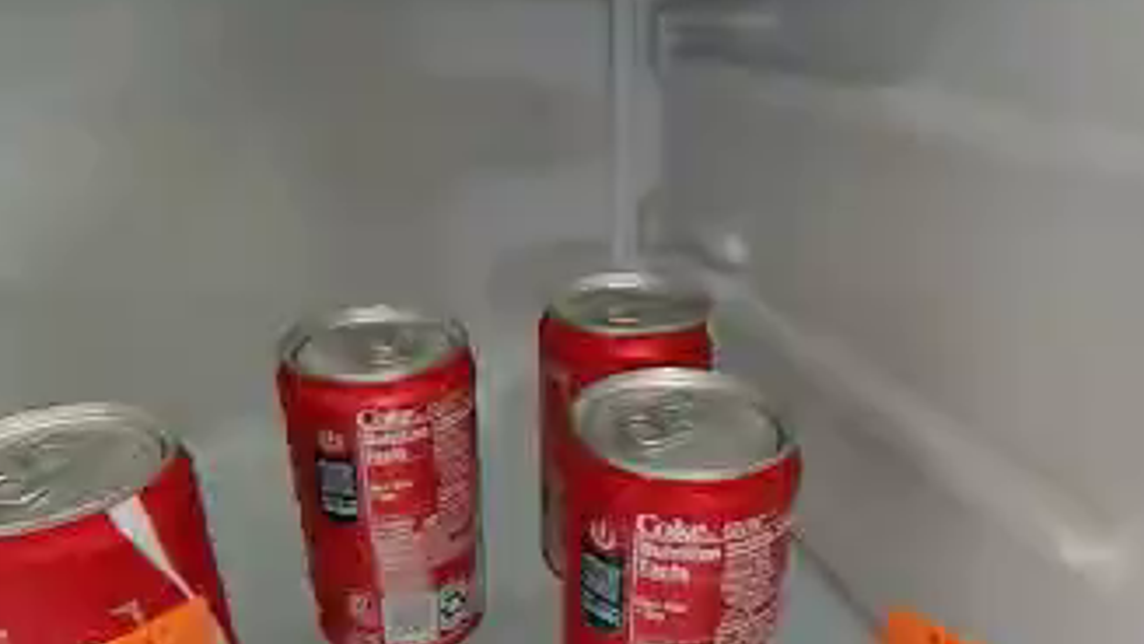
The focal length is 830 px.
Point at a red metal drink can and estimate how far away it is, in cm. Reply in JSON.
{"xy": [683, 463], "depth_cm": 18.5}
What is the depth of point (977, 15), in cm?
20.5
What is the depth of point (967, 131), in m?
0.214
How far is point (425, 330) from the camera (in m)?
0.250
